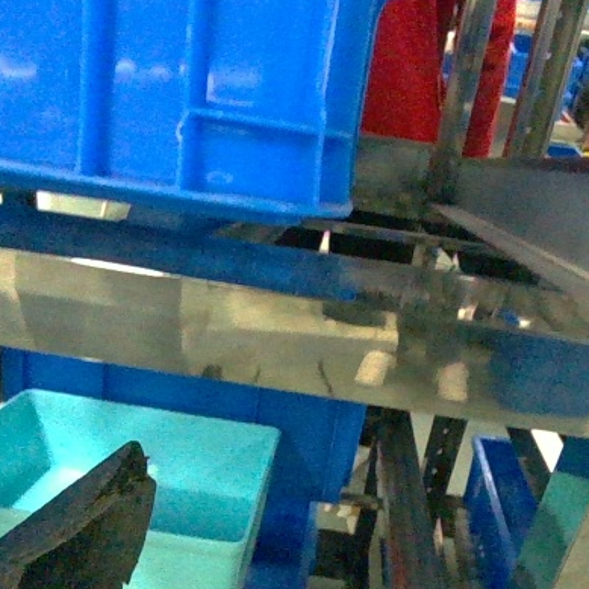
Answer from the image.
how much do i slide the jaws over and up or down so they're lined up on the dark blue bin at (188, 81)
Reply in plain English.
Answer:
Relative to where the gripper currently aims, the dark blue bin at (188, 81) lies 5.6 centimeters left and 4.4 centimeters up.
